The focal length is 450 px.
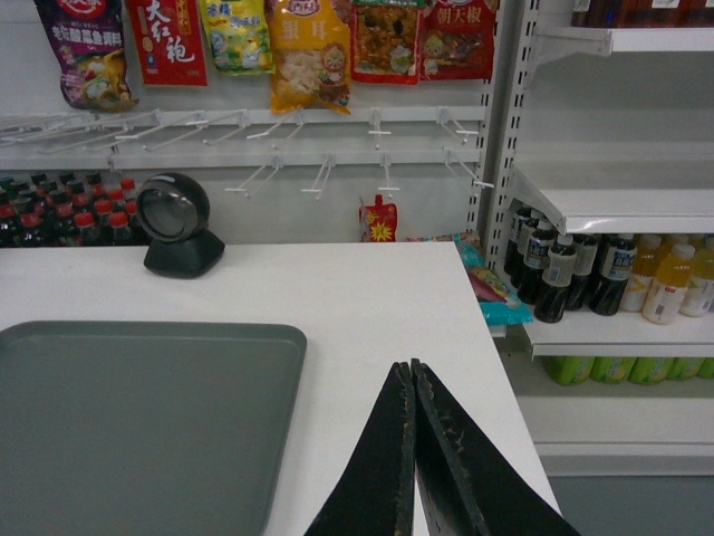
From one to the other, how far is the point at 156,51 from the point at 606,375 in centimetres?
130.1

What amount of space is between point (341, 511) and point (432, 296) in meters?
0.526

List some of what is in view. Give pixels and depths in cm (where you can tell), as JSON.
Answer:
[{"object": "tray", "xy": [134, 424], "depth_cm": 39.9}, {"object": "checkout", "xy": [368, 290]}, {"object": "white shelf", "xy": [615, 207]}]

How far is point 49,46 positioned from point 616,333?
136.3 cm

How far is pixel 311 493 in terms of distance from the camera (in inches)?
13.49

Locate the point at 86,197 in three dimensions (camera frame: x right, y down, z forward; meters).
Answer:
(-0.643, -0.181, 1.027)

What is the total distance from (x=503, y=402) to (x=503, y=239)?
0.831m

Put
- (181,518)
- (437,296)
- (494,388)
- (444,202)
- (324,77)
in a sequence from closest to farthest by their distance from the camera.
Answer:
(181,518)
(494,388)
(437,296)
(324,77)
(444,202)

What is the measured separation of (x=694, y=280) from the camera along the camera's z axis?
3.246 feet

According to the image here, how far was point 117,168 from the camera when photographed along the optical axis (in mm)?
1068

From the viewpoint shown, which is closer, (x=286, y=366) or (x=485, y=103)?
(x=286, y=366)

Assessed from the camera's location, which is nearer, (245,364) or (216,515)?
(216,515)

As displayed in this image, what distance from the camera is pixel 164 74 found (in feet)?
3.084

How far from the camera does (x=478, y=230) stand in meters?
1.210

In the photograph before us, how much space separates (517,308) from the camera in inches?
36.21

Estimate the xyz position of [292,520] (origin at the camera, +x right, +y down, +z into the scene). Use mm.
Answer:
(-54, 178, 325)

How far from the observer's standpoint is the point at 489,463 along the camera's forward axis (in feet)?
0.232

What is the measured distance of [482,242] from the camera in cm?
122.9
